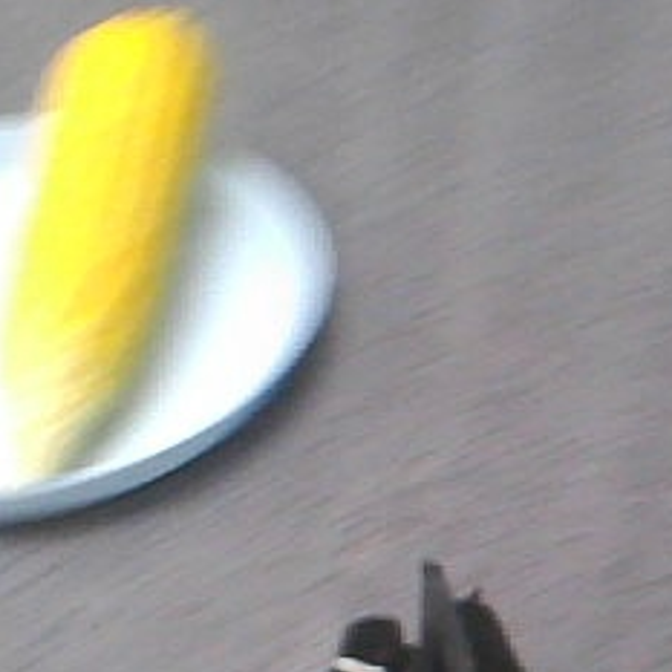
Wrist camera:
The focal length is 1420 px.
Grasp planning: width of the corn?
Roughly 47 millimeters
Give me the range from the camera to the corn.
Roughly 460 millimeters
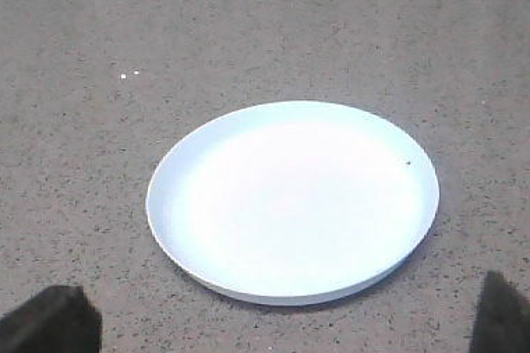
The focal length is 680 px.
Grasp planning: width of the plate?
Roughly 182 millimeters
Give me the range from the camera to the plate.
Roughly 455 millimeters
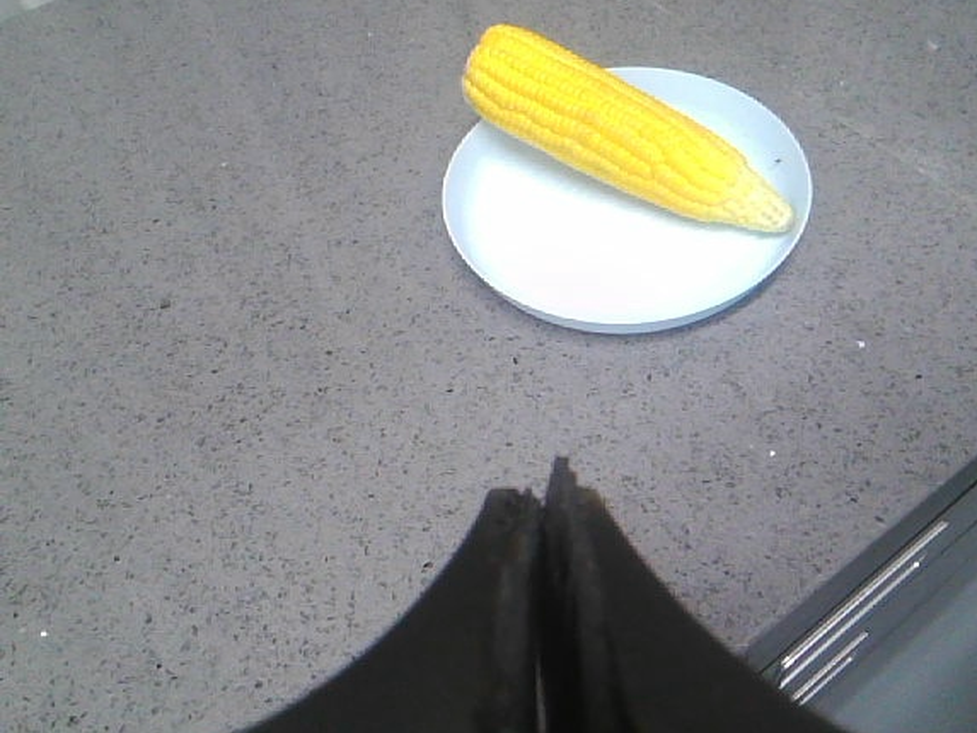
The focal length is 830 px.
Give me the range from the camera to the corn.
Roughly 413 millimeters
